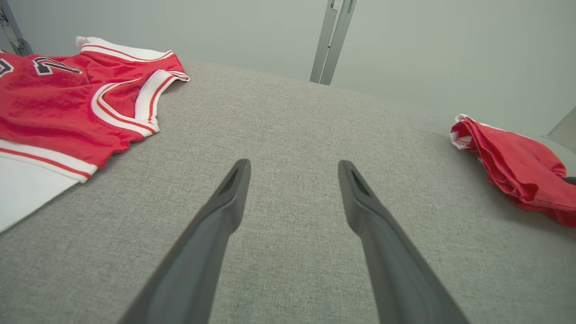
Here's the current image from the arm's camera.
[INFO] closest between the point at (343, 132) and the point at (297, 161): the point at (297, 161)
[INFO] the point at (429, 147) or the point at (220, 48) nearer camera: the point at (429, 147)
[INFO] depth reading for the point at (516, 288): 18 cm
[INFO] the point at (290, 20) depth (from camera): 65 cm
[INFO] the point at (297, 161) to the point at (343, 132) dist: 9 cm
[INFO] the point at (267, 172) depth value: 22 cm
